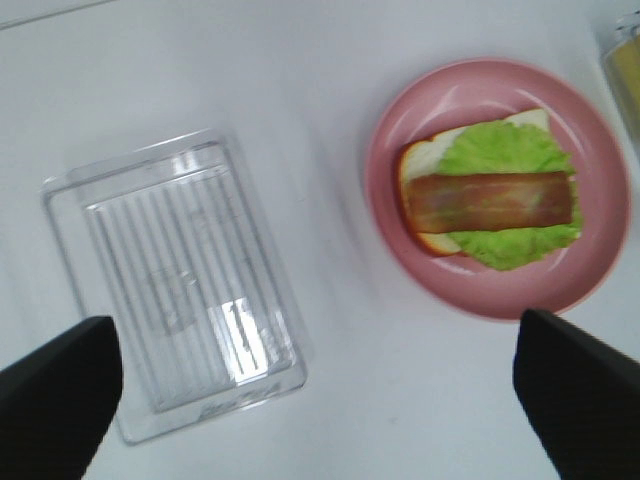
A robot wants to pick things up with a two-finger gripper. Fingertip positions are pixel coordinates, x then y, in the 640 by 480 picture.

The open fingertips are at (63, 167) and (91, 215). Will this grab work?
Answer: Yes

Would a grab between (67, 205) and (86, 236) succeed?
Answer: No

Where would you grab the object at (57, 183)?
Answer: [[67, 172], [85, 211]]

